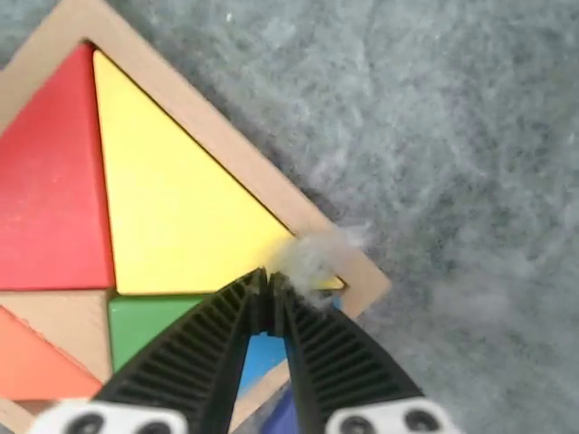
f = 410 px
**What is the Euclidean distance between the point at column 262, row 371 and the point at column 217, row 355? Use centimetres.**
About 4.7 cm.

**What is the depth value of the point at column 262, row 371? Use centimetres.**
The point at column 262, row 371 sits about 13.3 cm away.

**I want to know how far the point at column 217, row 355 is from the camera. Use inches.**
It's 3.6 in away.

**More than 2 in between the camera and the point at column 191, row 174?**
yes

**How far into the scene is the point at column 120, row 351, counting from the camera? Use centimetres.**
The camera is 12.8 cm from the point at column 120, row 351.

